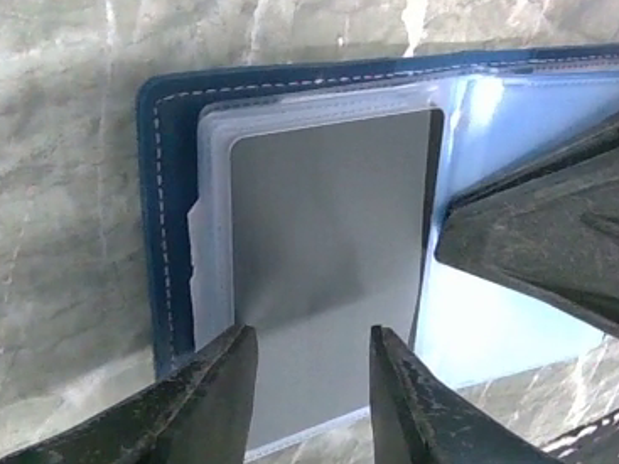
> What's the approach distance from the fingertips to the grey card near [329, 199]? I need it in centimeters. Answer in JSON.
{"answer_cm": 2.8}
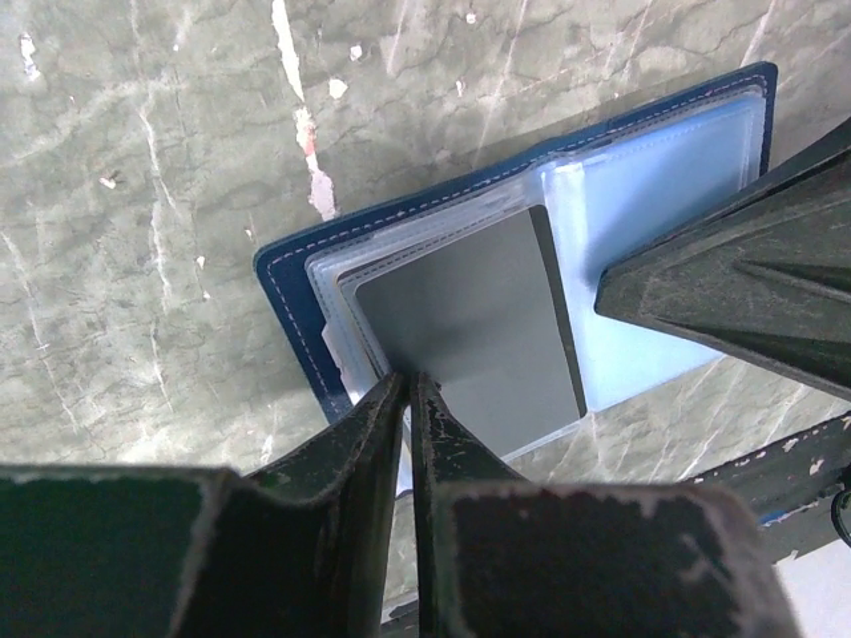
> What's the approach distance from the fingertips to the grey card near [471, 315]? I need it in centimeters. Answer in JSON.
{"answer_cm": 1.3}
